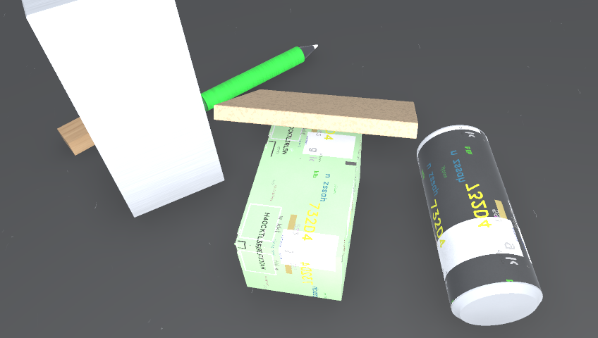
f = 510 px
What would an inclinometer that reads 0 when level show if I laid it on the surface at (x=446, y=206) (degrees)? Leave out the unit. 49
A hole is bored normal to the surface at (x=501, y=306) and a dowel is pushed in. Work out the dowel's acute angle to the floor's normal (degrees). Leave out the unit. 90
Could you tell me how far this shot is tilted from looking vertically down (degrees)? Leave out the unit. 40
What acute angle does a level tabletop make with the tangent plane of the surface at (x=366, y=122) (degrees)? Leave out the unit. 53
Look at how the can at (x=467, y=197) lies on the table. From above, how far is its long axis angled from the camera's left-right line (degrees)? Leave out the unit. 89
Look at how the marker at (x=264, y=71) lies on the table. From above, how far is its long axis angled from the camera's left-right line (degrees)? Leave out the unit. 36
